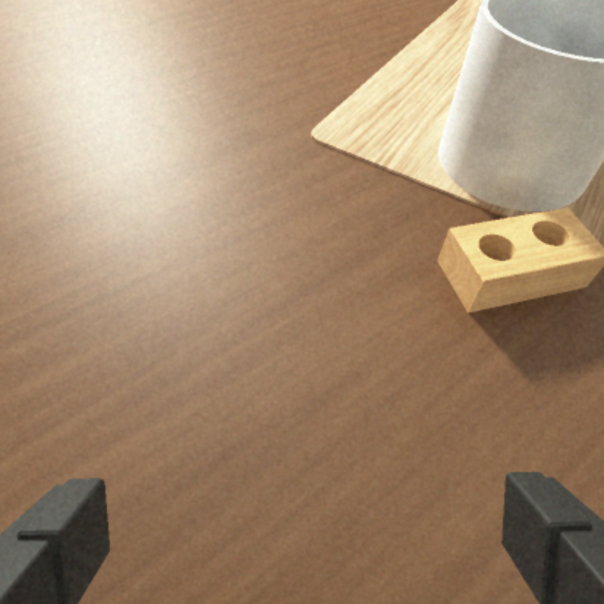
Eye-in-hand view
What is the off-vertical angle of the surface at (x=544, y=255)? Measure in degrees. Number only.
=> 90
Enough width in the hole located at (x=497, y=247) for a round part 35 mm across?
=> no
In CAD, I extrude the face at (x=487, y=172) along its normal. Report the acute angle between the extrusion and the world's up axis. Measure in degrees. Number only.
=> 90
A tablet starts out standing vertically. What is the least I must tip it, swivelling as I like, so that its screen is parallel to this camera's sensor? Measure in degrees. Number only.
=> 53
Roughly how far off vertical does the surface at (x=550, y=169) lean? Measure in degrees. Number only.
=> 0
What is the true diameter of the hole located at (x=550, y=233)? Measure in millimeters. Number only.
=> 17
